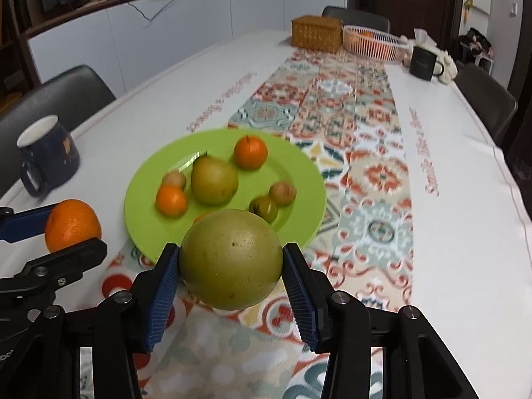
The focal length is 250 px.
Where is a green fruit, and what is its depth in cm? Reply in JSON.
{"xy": [230, 254], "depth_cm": 9.8}
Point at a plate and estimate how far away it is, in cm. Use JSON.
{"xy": [296, 223], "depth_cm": 23.6}
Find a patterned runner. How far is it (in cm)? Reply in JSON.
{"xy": [228, 371], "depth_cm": 15.5}
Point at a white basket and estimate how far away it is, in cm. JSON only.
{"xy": [370, 43], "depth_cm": 64.1}
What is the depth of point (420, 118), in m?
0.40
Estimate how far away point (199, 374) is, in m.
0.15
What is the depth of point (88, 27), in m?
0.78
